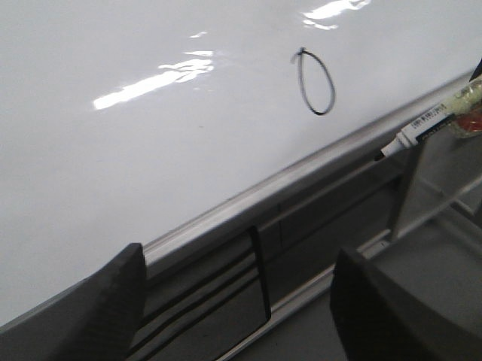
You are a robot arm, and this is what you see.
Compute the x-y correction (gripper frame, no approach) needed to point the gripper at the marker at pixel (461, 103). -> Right by 0.143 metres, up by 0.025 metres
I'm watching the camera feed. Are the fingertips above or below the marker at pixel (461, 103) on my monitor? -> Below
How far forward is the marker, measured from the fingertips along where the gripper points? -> 0.139 metres
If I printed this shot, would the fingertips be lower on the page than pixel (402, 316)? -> No
